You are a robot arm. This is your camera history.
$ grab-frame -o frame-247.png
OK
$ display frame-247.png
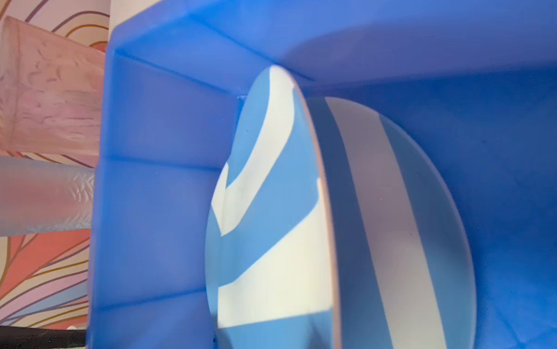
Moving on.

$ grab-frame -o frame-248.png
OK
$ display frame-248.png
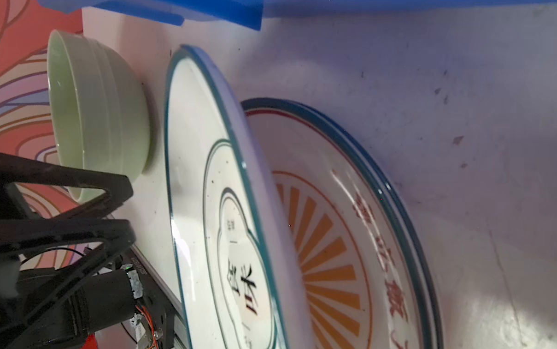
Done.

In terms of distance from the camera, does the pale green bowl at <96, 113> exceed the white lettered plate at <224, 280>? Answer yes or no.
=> yes
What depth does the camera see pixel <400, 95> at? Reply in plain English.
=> Pixel <400, 95> sits about 128 millimeters away.
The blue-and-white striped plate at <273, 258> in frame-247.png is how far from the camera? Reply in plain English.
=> 120 millimeters.
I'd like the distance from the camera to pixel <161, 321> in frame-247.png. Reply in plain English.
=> Its depth is about 238 millimeters.
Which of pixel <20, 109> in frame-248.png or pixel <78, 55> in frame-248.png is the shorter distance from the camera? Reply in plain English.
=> Pixel <78, 55> in frame-248.png is nearer the lens.
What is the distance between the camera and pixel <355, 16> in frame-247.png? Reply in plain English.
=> Around 115 millimeters.
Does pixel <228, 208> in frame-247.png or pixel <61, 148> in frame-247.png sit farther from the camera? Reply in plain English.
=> Pixel <61, 148> in frame-247.png.
